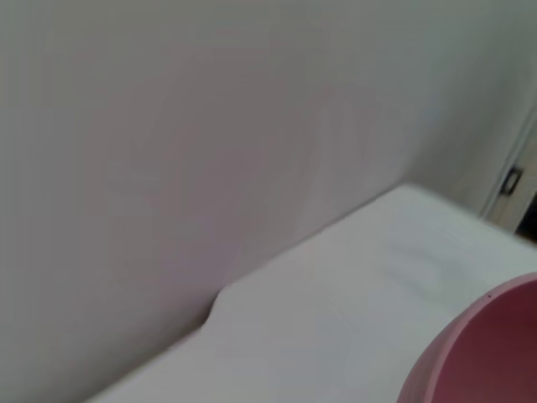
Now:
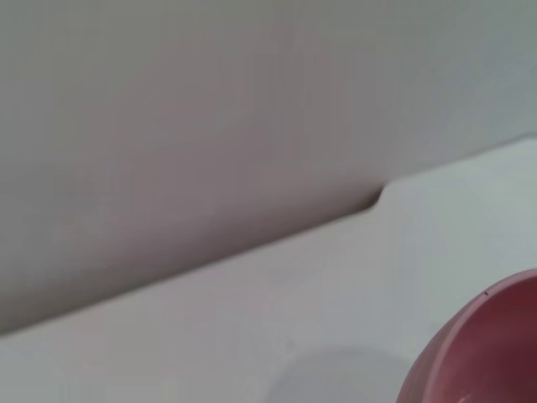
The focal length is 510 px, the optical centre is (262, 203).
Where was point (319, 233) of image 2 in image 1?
[145, 366]
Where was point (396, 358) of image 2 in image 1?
out of view
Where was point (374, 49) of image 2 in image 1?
[158, 176]
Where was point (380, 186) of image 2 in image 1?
[216, 292]
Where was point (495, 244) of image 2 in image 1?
[330, 335]
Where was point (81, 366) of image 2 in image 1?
out of view
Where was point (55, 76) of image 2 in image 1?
out of view
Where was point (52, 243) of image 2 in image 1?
out of view
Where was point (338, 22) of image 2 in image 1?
[104, 162]
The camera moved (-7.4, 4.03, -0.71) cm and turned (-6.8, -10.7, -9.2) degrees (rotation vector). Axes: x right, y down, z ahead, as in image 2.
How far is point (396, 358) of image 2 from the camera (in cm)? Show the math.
Same point in image 1: out of view, so can't triangulate
Depth ≈ 33.2 cm
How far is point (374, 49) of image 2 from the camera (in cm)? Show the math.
Same point in image 1: (158, 176)
Lens distortion: small
Corrected for the turn = (158, 176) rotated by (6.8, 10.7, 9.2) degrees = (264, 107)
Parallax in x = 264 - 374 = -110 px
Pixels from centre = 264 - 262 = 2 px
Depth = (focal length * move right - pixels from centre * move ahead) / parallax = (510 * (-7.4) - 2 * (-0.71)) / (-110) = (-3774 - (-1.42)) / (-110) = -3772.58 / (-110) = 34.3 cm
